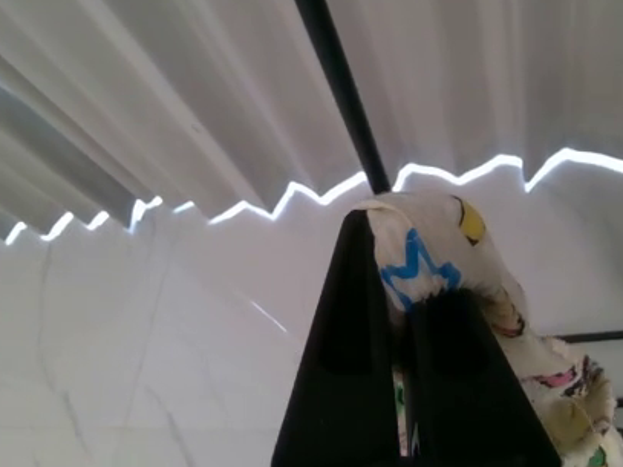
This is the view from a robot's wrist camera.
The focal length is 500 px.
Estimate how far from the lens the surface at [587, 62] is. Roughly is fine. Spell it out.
One hundred four centimetres.

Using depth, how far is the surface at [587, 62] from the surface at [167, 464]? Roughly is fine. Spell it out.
One hundred thirty-five centimetres.

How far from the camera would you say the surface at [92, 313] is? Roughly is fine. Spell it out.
One hundred fifty-five centimetres.

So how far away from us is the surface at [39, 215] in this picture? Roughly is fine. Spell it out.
One hundred seventy-six centimetres.

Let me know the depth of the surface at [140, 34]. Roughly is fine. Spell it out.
One hundred six centimetres.

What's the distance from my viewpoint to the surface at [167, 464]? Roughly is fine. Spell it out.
One hundred twenty-three centimetres.

